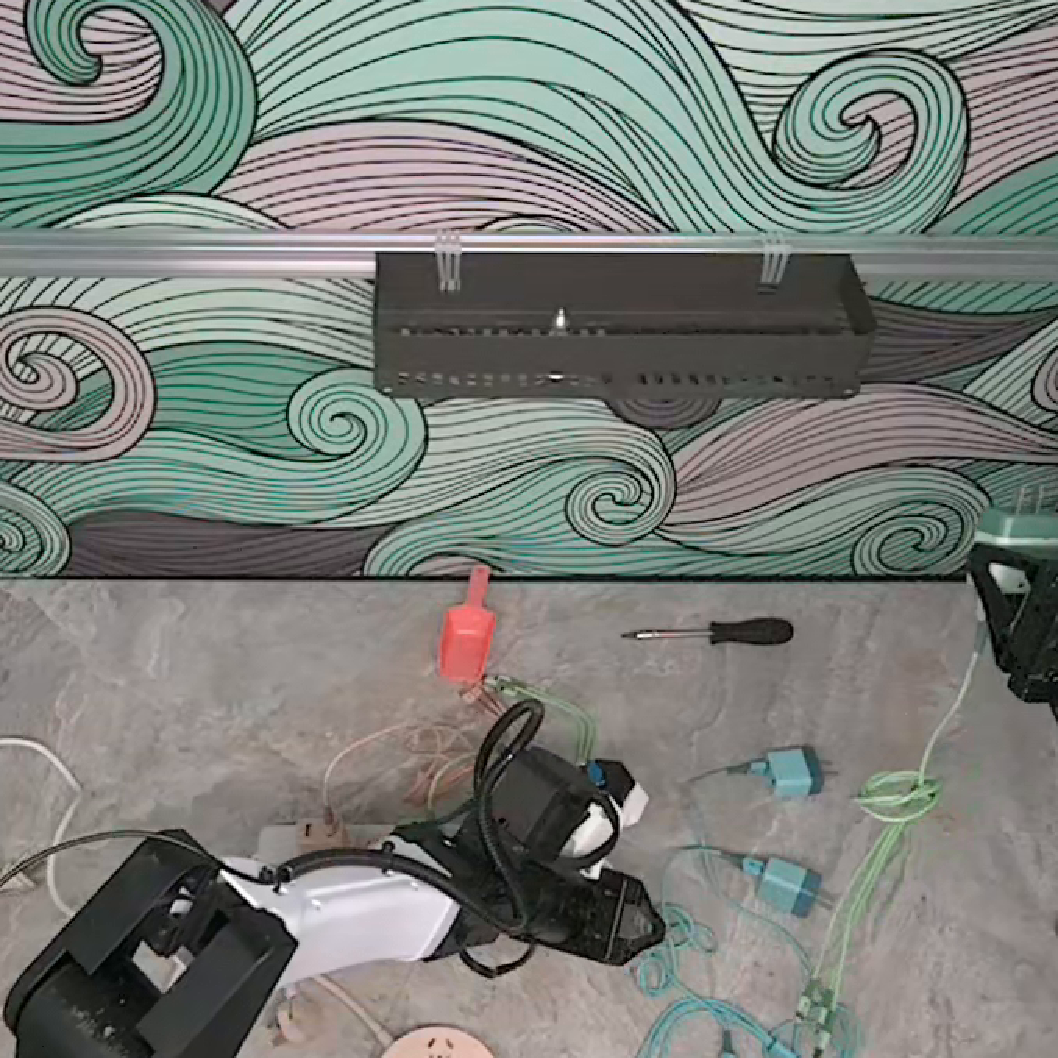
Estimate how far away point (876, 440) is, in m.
1.142
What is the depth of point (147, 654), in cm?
117.9
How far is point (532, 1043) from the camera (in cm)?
90.8
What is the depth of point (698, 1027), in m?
0.918
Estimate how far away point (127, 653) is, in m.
1.181
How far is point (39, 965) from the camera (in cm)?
53.3
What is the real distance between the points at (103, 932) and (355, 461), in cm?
72.0
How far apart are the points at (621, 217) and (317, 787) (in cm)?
57.4
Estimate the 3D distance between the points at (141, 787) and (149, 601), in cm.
24.1
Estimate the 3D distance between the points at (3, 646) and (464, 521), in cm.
49.9
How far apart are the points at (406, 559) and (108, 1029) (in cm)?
80.5
